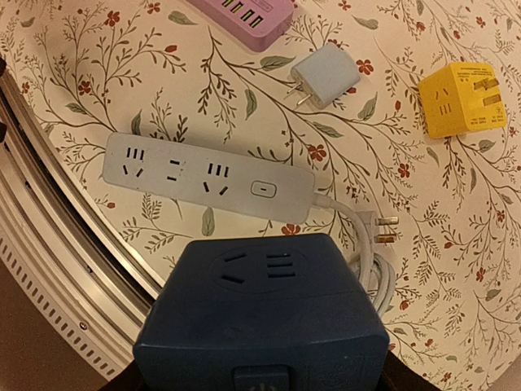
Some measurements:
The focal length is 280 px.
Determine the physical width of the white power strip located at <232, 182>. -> 4.2 cm
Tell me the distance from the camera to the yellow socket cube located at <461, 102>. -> 17.6 cm
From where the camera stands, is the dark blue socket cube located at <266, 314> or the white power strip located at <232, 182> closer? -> the dark blue socket cube
